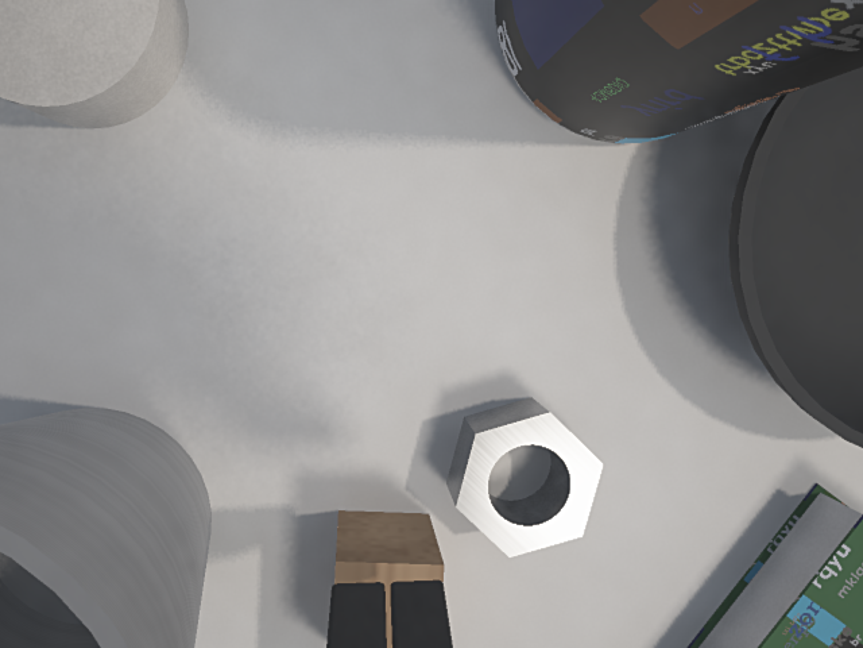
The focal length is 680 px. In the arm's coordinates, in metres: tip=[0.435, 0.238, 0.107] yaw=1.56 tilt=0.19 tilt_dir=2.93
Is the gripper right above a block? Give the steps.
Block: at (386, 551)
Spot straight below the gripper: (378, 505)
Offset right in the image ≈ 0.001 m
Offset up in the image ≈ -0.002 m
Image right, in the arm's axes = (cos(yaw), sin(yaw)) = (cos(1.56), sin(1.56)) = (0.011, 1.000)
Image up, in the arm's axes = (-sin(yaw), cos(yaw)) = (-1.000, 0.011)
Move = offset right × image right + offset up × image up = 0.001 × (0.011, 1.000) + (-0.002) × (-1.000, 0.011) = (0.002, 0.001) m
Goal = tip + move = (0.435, 0.238) + (0.002, 0.001) = (0.437, 0.239) m
Length of the move = √(0.002² + 0.001²) = 0.002 m
Lined up (within 0.02 m)? 0.002 < 0.02, so yes
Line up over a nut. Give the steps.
Nut: at (544, 506)
Spot straight below the gripper: (378, 505)
Offset right in the image ≈ 0.042 m
Offset up in the image ≈ 0.001 m
Image right, in the arm's axes = (cos(yaw), sin(yaw)) = (cos(1.56), sin(1.56)) = (0.011, 1.000)
Image up, in the arm's axes = (-sin(yaw), cos(yaw)) = (-1.000, 0.011)
Move = offset right × image right + offset up × image up = 0.042 × (0.011, 1.000) + 0.001 × (-1.000, 0.011) = (-0.001, 0.042) m
Goal = tip + move = (0.435, 0.238) + (-0.001, 0.042) = (0.434, 0.280) m
Length of the move = √((-0.001)² + 0.042²) = 0.042 m
Lined up already (within 0.02 m)? 0.042 ≥ 0.02, so no
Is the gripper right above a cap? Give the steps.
Cap: at (66, 53)
Spot straight below the gripper: (378, 505)
Offset right in the image ≈ -0.061 m
Offset up in the image ≈ 0.109 m
Image right, in the arm's axes = (cos(yaw), sin(yaw)) = (cos(1.56), sin(1.56)) = (0.011, 1.000)
Image up, in the arm's axes = (-sin(yaw), cos(yaw)) = (-1.000, 0.011)
Move = offset right × image right + offset up × image up = -0.061 × (0.011, 1.000) + 0.109 × (-1.000, 0.011) = (-0.110, -0.060) m
Goal = tip + move = (0.435, 0.238) + (-0.110, -0.060) = (0.325, 0.178) m
Length of the move = √((-0.110)² + (-0.060)²) = 0.125 m
Lined up (within 0.02 m)? 0.125 ≥ 0.02, so no
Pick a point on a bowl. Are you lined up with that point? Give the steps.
Bowl: at (859, 253)
Spot straight below the gripper: (378, 505)
Offset right in the image ≈ 0.125 m
Offset up in the image ≈ 0.062 m
Image right, in the arm's axes = (cos(yaw), sin(yaw)) = (cos(1.56), sin(1.56)) = (0.011, 1.000)
Image up, in the arm's axes = (-sin(yaw), cos(yaw)) = (-1.000, 0.011)
Move = offset right × image right + offset up × image up = 0.125 × (0.011, 1.000) + 0.062 × (-1.000, 0.011) = (-0.061, 0.126) m
Goal = tip + move = (0.435, 0.238) + (-0.061, 0.126) = (0.374, 0.364) m
Length of the move = √((-0.061)² + 0.126²) = 0.140 m
Lined up (within 0.02 m)? 0.140 ≥ 0.02, so no
